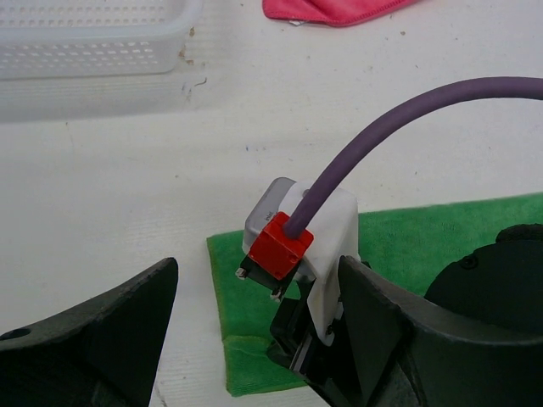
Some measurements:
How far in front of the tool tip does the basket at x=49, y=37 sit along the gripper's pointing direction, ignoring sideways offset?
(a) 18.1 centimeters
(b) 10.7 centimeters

a

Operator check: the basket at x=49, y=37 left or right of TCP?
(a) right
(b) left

b

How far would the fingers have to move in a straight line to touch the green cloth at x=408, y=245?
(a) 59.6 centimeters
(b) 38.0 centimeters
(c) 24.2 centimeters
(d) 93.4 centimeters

c

